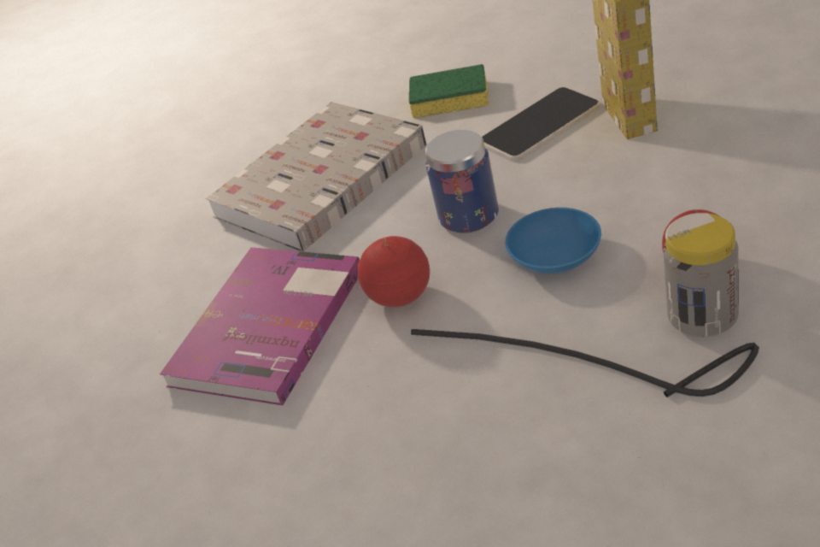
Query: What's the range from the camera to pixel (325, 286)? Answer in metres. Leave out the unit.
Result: 1.15
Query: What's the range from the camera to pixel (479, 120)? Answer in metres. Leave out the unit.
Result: 1.39
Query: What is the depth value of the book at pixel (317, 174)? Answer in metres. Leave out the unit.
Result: 1.31
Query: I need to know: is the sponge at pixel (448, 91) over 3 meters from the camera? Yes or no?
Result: No.
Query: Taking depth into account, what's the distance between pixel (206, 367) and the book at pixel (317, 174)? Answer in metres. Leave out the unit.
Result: 0.33
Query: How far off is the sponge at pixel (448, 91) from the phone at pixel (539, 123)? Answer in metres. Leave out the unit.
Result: 0.15
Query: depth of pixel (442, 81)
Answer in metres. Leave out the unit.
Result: 1.43
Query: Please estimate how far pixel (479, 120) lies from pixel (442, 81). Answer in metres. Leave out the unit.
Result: 0.09
